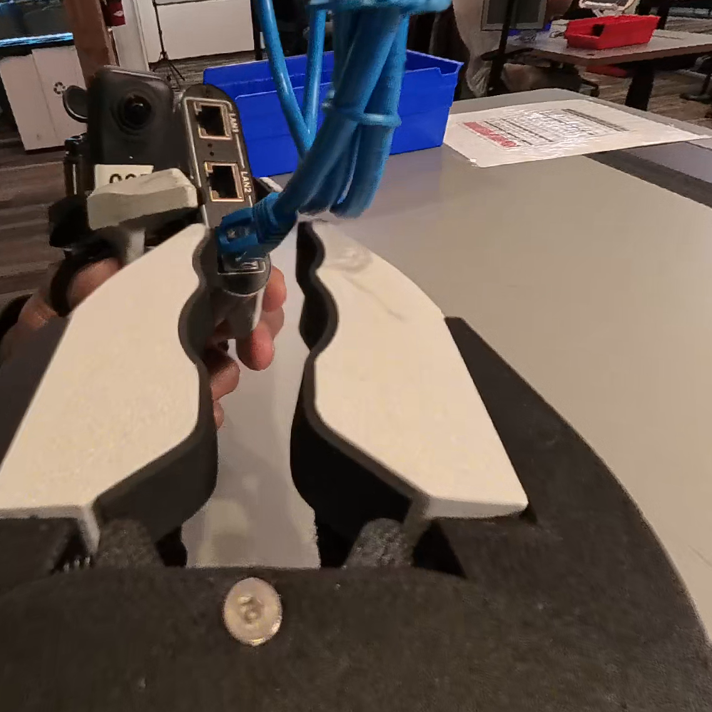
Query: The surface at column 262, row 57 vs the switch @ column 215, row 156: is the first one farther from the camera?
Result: yep
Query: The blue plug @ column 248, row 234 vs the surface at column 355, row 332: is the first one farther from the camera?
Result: yep
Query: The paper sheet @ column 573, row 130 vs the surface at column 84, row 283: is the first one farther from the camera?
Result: yep
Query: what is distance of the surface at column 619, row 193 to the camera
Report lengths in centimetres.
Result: 53.3 cm
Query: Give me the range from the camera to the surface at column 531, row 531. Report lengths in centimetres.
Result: 7.1 cm
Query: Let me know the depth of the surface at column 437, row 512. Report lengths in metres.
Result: 0.070 m
